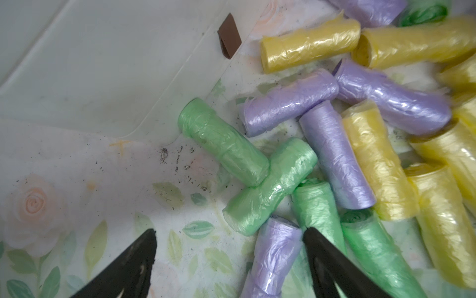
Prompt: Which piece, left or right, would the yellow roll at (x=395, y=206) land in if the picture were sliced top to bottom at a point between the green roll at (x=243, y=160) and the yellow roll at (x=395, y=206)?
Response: Right

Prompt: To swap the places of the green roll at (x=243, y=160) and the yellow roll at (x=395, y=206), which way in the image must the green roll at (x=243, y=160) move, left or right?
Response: Right

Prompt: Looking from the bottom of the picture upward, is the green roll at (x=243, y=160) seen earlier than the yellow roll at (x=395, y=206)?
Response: No

